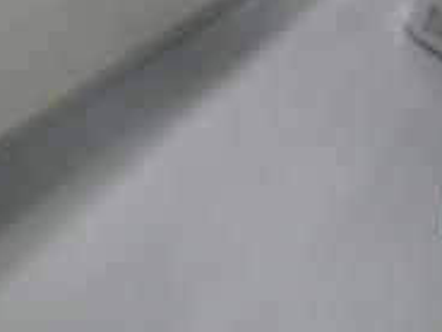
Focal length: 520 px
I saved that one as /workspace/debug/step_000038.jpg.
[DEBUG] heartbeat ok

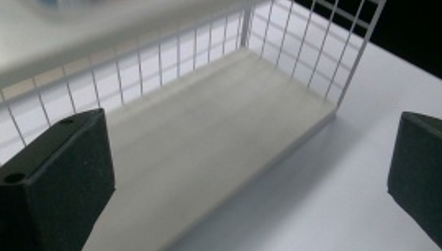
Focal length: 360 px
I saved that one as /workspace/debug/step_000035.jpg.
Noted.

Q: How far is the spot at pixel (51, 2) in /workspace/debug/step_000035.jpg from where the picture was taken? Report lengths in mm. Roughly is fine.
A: 129 millimeters
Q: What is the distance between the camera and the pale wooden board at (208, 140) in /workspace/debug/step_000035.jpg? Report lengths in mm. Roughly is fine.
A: 354 millimeters
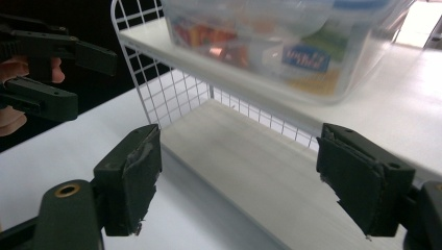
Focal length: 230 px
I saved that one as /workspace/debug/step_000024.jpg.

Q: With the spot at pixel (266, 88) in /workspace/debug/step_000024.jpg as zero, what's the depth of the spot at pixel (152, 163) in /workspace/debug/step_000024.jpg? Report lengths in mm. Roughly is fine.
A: -86 millimeters
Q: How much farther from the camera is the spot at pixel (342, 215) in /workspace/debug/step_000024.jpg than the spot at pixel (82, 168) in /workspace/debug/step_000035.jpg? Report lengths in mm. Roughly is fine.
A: 195 millimeters
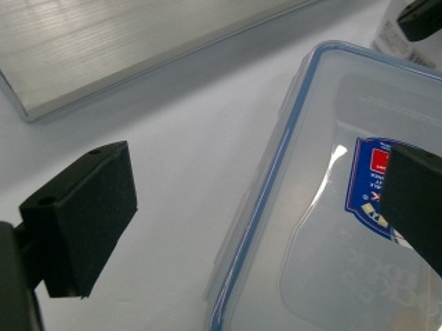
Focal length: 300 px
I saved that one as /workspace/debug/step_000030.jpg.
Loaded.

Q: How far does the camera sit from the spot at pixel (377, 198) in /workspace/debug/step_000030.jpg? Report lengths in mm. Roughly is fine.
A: 127 millimeters
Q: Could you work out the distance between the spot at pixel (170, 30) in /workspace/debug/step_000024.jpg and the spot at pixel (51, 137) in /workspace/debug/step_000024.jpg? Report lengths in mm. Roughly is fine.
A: 399 millimeters
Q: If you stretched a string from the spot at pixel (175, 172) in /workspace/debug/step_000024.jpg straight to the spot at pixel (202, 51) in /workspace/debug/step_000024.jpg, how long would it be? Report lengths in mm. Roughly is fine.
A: 226 millimeters
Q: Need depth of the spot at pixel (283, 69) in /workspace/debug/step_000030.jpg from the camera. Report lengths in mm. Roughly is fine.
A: 275 millimeters
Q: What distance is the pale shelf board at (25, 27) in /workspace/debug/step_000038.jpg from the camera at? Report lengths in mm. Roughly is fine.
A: 320 millimeters
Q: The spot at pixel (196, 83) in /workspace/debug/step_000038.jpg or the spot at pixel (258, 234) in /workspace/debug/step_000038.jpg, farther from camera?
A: the spot at pixel (196, 83) in /workspace/debug/step_000038.jpg
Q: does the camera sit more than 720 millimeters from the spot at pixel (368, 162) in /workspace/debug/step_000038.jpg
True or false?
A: false
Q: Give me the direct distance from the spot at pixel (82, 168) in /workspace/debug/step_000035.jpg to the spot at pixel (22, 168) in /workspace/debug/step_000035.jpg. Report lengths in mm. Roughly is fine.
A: 17 millimeters
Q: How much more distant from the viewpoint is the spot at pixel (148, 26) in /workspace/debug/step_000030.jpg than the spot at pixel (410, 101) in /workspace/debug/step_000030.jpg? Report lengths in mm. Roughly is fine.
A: 113 millimeters
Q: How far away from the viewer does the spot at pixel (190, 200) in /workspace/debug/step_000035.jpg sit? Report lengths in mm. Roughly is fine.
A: 303 millimeters
